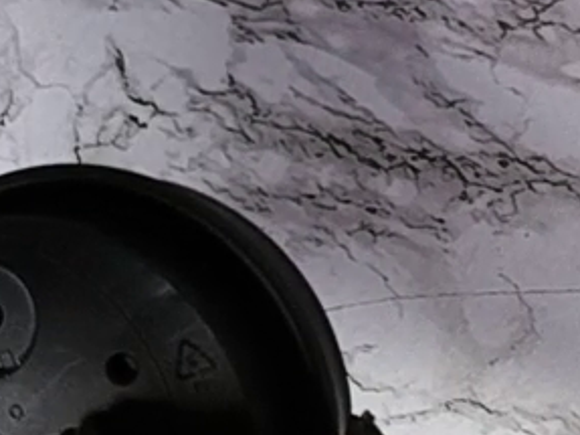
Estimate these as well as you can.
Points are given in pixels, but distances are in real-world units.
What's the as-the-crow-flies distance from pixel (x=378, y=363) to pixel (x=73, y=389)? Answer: 13.4 centimetres.
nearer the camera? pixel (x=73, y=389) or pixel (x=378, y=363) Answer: Pixel (x=73, y=389).
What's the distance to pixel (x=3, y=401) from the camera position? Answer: 9.7 centimetres.
